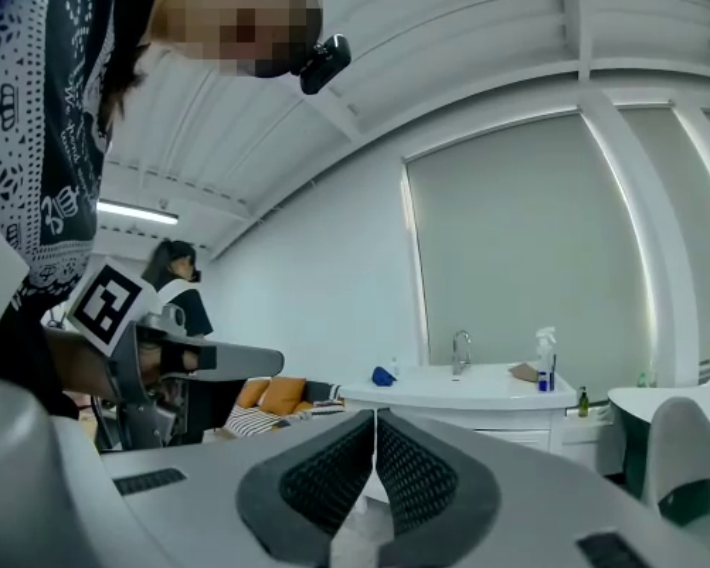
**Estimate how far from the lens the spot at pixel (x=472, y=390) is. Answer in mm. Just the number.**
774

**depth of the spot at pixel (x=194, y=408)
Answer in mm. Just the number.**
158

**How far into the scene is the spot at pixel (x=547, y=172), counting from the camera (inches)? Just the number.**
42.5

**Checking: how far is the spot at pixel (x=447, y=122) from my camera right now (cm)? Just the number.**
146.6

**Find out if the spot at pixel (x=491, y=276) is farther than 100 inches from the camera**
No

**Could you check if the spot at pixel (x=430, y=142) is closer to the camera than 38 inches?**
No

